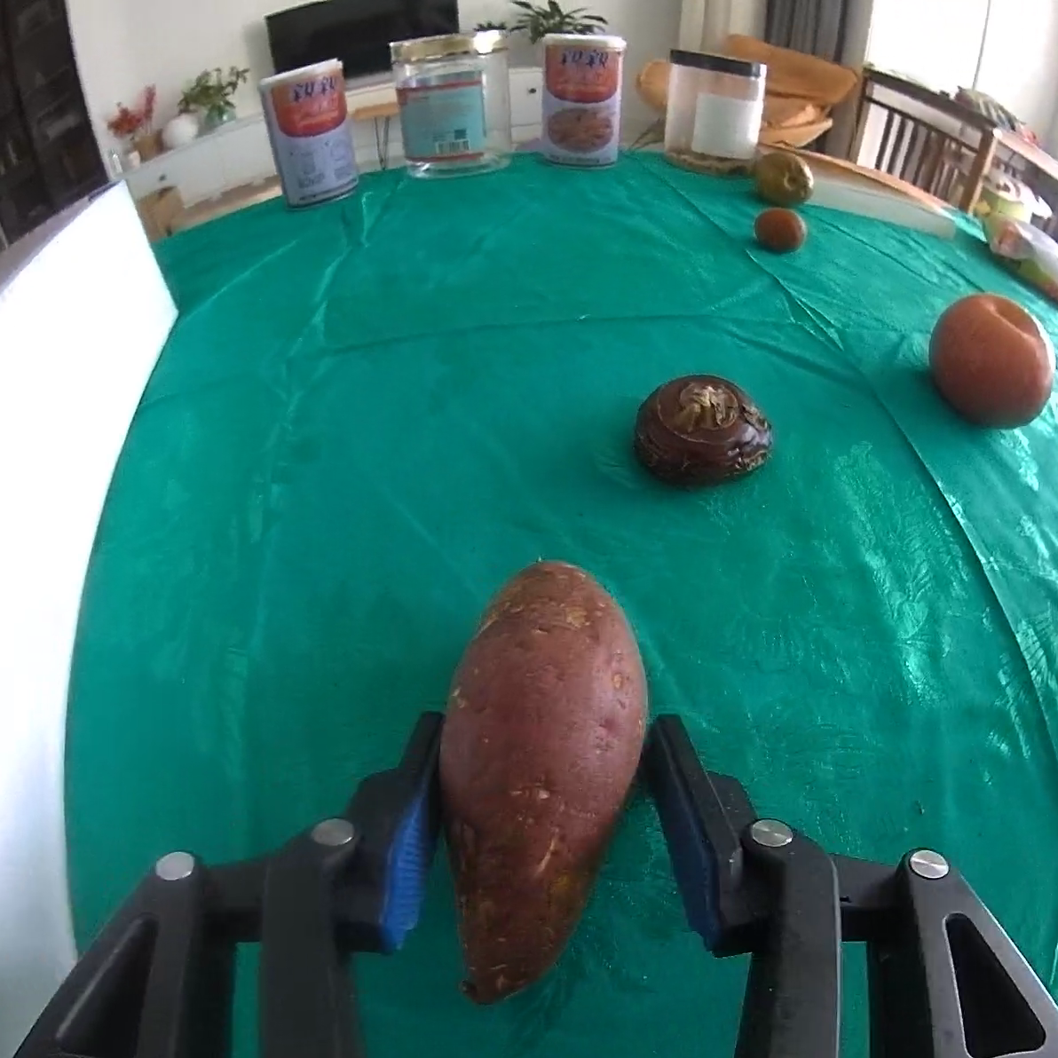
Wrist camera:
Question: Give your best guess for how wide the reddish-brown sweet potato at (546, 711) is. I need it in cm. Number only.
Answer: 3.4

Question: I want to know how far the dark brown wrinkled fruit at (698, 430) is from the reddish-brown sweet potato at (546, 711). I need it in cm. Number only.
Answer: 10.0

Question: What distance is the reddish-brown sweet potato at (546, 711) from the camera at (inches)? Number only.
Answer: 3.7

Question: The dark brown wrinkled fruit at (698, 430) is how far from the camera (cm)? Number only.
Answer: 15.2

